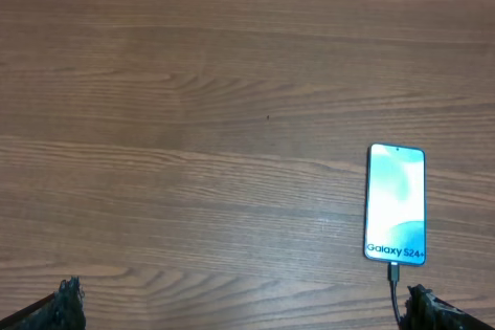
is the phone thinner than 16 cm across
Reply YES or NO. YES
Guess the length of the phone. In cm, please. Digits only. 15.6
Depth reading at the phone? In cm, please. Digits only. 42.5
